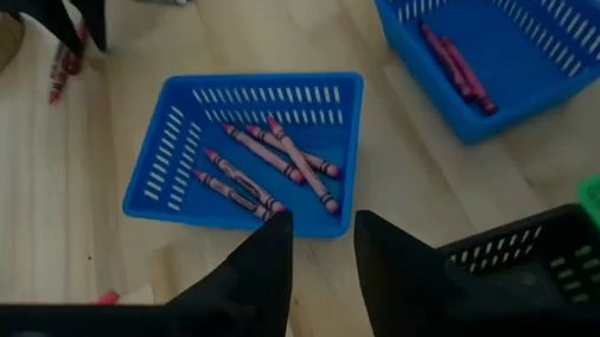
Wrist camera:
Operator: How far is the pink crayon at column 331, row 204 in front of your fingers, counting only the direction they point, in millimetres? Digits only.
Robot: 150
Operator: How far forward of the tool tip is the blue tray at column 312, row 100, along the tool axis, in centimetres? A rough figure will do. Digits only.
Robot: 19
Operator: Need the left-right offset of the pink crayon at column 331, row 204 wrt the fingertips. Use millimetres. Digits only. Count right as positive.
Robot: +15
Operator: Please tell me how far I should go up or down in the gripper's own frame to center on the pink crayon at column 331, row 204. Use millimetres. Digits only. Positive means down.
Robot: +66
